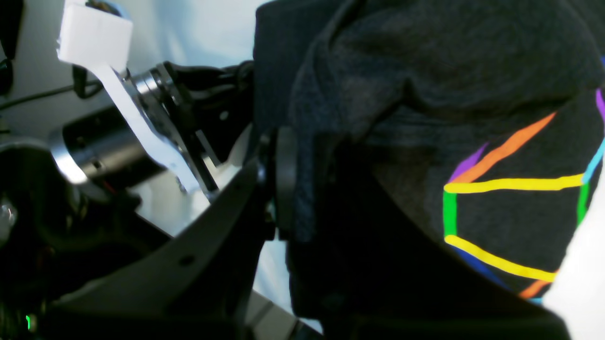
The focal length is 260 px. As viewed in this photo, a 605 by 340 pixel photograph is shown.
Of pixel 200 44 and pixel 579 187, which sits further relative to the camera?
pixel 200 44

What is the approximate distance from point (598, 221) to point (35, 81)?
700mm

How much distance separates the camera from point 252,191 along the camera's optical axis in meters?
0.08

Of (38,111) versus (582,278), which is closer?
(582,278)

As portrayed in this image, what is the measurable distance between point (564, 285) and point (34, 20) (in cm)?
69.5

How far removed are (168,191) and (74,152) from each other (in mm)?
166

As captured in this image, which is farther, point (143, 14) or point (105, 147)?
point (143, 14)

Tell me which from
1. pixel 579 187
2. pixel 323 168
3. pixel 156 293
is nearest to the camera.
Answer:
pixel 156 293

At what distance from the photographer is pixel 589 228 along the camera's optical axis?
14.9cm

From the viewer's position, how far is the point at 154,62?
294mm

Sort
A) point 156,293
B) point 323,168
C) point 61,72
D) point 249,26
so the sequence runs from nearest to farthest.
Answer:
1. point 156,293
2. point 323,168
3. point 249,26
4. point 61,72

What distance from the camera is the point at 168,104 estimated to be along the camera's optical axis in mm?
170

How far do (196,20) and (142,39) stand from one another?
0.09 metres

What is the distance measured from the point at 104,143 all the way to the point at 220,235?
0.521ft

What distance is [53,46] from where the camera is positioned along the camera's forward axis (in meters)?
0.38

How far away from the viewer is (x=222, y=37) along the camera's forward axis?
0.25 metres

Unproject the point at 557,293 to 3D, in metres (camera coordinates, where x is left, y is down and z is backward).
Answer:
(-0.159, 0.077, -0.159)

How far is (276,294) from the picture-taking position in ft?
0.90

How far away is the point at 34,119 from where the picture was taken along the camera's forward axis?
0.45m

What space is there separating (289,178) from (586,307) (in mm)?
210

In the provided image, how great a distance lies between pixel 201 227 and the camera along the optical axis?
2.62 inches

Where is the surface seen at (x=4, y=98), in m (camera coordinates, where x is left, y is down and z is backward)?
(0.581, -0.140, -0.490)

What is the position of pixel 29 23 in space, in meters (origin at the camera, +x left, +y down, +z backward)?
(0.434, -0.233, -0.400)
